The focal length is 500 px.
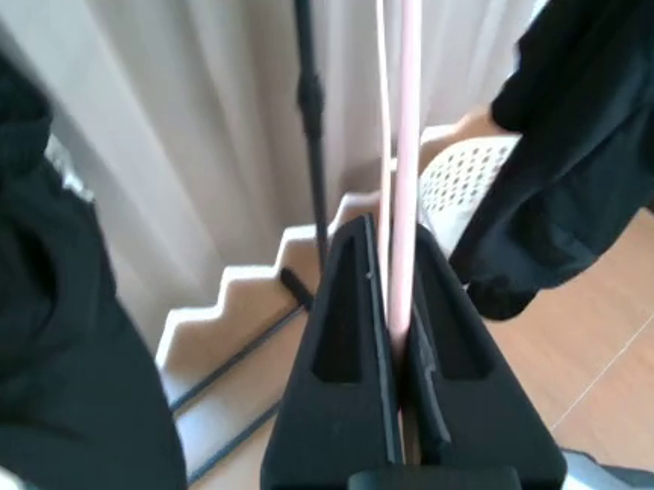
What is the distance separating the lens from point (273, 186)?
1210 mm

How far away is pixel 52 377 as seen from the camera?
34.7 cm

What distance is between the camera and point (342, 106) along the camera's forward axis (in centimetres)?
112.3

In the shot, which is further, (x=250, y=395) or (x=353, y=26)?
(x=250, y=395)

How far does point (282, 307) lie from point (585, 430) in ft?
2.674

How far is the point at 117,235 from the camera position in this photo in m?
0.899

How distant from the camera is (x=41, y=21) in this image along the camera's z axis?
1.833 ft

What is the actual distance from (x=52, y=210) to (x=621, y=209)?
47.0 cm

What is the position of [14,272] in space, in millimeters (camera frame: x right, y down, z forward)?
(-186, 17, 299)

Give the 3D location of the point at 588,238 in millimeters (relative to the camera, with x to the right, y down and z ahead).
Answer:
(255, -7, 474)

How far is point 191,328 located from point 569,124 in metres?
1.120

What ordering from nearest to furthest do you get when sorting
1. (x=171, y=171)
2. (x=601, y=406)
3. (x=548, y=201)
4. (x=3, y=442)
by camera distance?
(x=3, y=442), (x=548, y=201), (x=171, y=171), (x=601, y=406)

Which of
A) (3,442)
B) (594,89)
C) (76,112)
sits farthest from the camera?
(76,112)

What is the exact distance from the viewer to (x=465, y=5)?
45.04 inches

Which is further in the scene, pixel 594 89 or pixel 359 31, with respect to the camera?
pixel 359 31

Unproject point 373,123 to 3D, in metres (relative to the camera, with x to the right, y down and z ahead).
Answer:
(0.114, -0.303, 1.235)

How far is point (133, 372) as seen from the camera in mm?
500

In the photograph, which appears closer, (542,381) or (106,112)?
(106,112)

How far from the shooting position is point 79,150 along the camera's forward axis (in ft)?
2.249

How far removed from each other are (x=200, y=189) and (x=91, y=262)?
67.9cm

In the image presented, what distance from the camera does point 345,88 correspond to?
42.73 inches

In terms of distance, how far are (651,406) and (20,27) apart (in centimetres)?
144.0

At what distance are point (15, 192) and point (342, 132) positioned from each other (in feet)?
3.070
